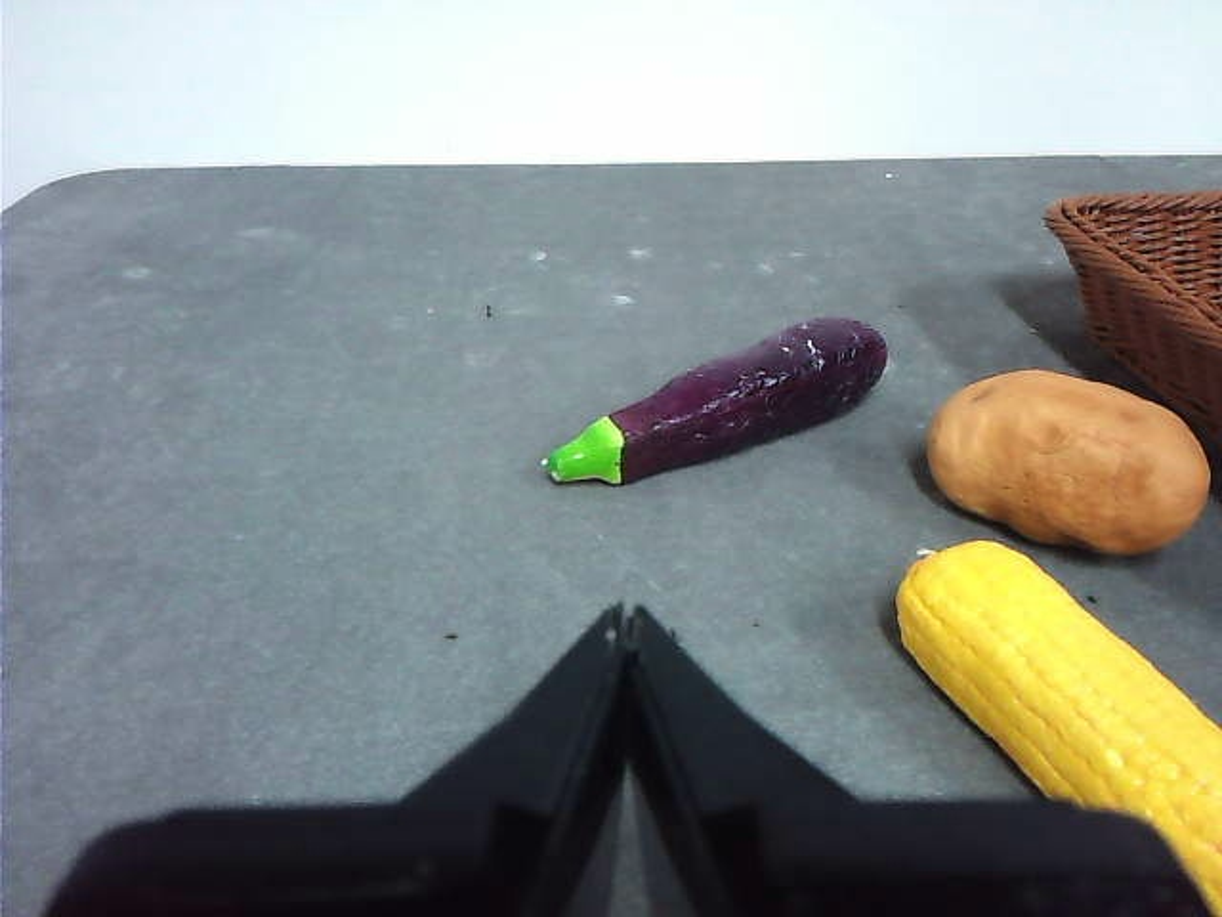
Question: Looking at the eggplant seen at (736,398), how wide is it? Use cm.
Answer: 3.9 cm

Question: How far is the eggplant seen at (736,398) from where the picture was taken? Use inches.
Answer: 14.0 in

